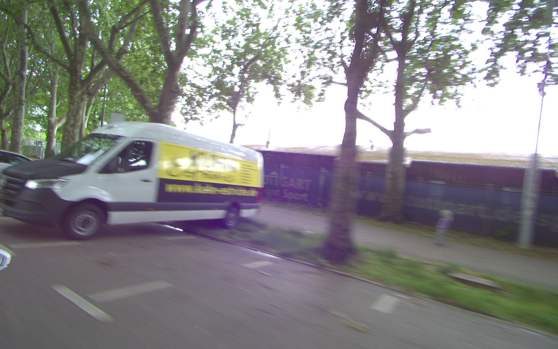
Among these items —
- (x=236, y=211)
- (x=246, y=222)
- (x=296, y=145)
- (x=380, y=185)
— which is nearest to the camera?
(x=236, y=211)

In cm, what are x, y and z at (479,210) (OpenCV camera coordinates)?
(845, 113, 1217)

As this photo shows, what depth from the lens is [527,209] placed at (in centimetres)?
1037

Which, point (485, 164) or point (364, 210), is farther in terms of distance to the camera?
point (485, 164)

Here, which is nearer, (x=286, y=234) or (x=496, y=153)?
(x=286, y=234)

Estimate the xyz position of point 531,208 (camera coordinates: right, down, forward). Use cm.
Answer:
(903, 89, 1031)

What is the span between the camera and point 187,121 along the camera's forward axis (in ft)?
68.2

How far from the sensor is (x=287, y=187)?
55.7ft

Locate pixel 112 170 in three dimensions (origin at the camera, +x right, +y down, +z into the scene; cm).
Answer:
(-331, -21, 565)

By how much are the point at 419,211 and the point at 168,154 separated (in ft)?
37.2

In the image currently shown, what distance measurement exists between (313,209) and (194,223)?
7.51 metres

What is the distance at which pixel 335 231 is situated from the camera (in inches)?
267

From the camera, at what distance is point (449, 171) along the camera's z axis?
1716 cm

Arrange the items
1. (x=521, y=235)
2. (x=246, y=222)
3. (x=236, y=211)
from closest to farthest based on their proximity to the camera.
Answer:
(x=236, y=211) → (x=246, y=222) → (x=521, y=235)

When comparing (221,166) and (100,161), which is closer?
(100,161)

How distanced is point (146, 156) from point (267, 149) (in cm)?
1787

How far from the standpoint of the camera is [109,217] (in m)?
5.90

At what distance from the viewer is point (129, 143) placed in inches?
240

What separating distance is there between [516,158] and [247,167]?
17.3 m

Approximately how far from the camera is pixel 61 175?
510cm

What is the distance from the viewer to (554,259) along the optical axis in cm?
926

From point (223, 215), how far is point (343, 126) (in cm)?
439

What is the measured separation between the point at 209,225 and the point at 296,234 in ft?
9.31
